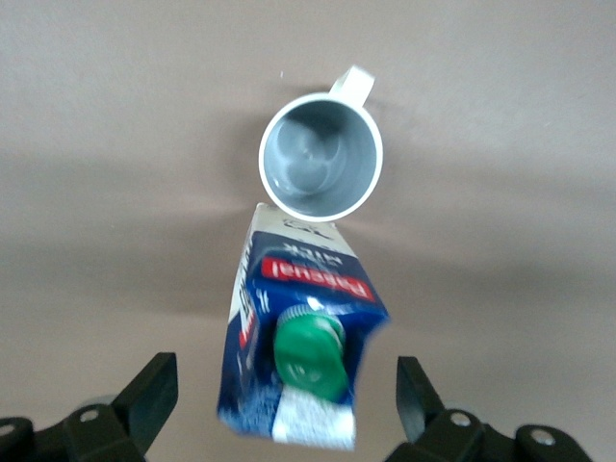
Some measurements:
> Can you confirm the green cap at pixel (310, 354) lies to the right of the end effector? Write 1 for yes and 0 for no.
1
